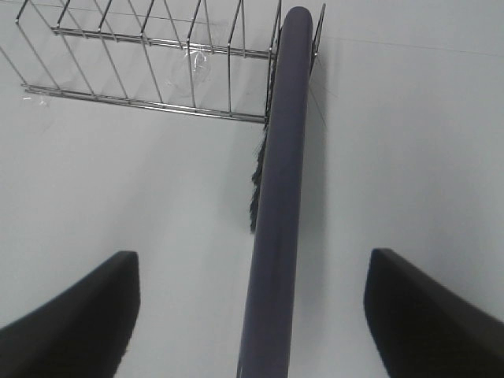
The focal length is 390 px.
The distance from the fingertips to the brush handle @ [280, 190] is 16 centimetres.
